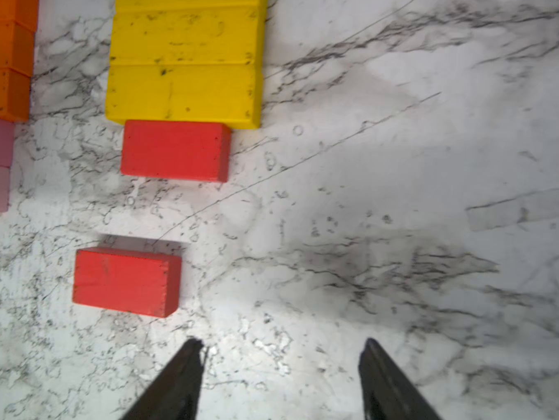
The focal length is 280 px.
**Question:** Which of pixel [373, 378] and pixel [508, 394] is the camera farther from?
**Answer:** pixel [508, 394]

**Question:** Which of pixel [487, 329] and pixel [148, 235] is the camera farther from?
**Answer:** pixel [148, 235]

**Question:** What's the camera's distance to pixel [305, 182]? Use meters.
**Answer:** 0.155

